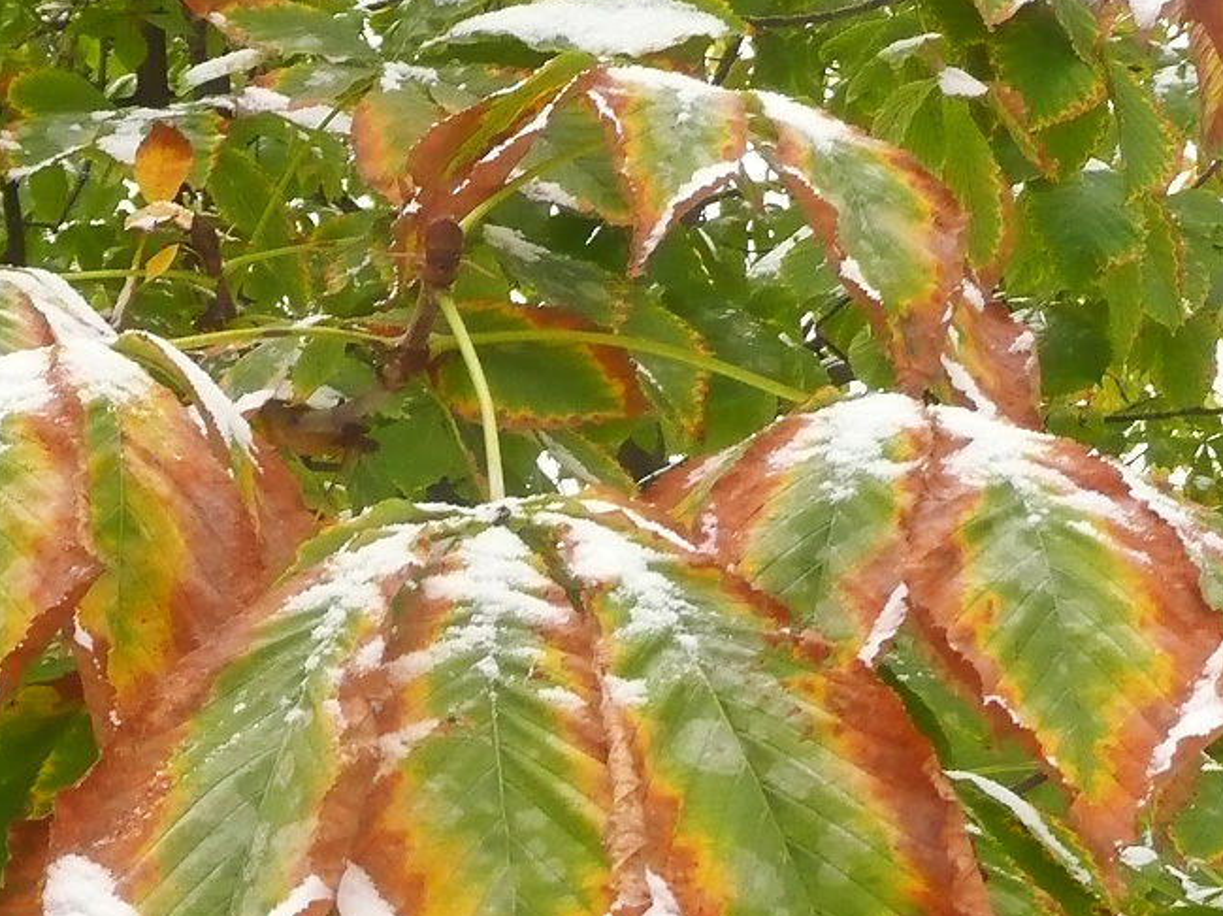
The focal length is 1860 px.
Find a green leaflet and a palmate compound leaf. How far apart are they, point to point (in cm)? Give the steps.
Green leaflet: pixel (781, 826), depth ≈ 42.5 cm
Palmate compound leaf: pixel (509, 815), depth ≈ 42.4 cm
Difference in the image plane ≈ 6.2 cm
Depth difference = 42.5 - 42.4 = 0.1 cm
Total distance = √(difference in the image plane² + depth difference²) = √(6.2² + 0.1²) = 6.2 cm
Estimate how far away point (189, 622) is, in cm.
48.6
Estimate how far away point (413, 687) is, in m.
0.450
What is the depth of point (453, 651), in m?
0.457
